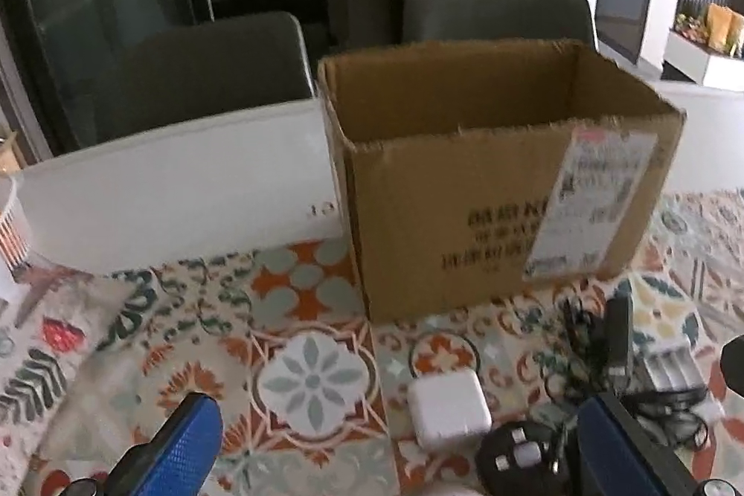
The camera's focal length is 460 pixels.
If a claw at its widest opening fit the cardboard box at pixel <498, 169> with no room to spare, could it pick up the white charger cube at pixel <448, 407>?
yes
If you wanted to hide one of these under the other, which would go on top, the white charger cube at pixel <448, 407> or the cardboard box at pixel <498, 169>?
the cardboard box
